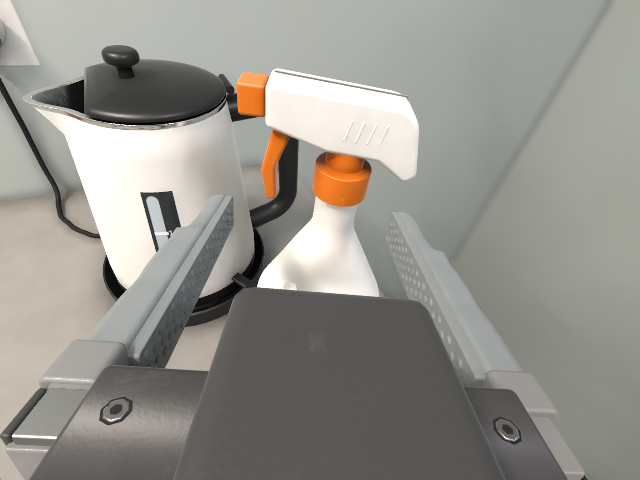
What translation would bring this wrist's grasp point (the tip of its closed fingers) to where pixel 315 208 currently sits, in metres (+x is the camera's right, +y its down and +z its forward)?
(0.001, -0.009, 0.036)

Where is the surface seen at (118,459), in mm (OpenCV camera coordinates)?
(-29, 32, 47)

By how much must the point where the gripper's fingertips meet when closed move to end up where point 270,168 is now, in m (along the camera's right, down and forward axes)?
(-0.024, -0.029, 0.012)

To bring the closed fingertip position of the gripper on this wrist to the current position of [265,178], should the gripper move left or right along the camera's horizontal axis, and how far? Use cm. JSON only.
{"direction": "left", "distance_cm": 2.7}

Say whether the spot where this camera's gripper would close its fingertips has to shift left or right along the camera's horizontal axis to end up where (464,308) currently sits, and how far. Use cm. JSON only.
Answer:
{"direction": "right", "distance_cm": 5.0}

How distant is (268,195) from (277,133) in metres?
0.041

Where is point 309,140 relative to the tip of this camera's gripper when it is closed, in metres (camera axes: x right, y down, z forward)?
(-0.001, -0.039, -0.005)

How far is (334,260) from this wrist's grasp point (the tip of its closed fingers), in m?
0.055

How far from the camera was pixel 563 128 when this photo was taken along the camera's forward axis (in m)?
0.840

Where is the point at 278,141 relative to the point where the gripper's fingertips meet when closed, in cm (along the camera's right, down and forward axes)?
(-1.8, -4.1, 0.1)

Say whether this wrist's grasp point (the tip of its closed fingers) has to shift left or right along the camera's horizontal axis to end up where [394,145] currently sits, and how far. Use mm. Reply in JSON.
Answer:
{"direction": "right", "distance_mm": 42}

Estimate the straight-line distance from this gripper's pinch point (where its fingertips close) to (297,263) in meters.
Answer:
0.064

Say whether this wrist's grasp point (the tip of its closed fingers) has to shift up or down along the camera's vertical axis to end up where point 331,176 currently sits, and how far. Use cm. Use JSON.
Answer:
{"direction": "up", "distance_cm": 2.3}

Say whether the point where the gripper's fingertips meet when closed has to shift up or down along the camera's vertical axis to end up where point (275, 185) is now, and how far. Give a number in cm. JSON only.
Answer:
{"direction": "up", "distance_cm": 2.1}

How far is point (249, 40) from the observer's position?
44.5 centimetres

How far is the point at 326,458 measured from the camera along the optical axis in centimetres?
3.0

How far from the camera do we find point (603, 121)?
0.762 m

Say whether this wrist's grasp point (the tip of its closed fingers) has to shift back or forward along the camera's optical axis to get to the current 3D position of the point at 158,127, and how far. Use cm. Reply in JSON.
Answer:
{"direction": "forward", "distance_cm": 5.3}
